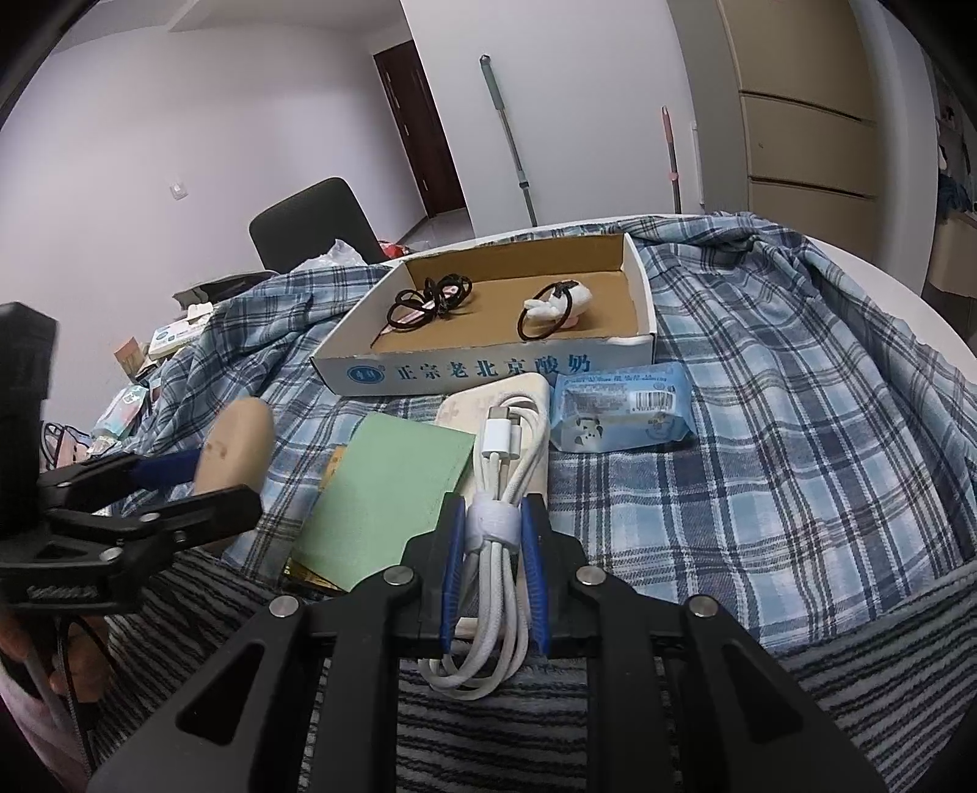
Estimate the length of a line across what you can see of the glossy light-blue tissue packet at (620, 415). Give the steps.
Real size ~ 4.1 cm
Edges: (615, 371), (625, 450)
Size in the image = sqrt((625 - 615)**2 + (450 - 371)**2) = 80 px
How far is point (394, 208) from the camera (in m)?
3.221
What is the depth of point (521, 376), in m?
0.219
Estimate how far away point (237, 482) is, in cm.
12.7
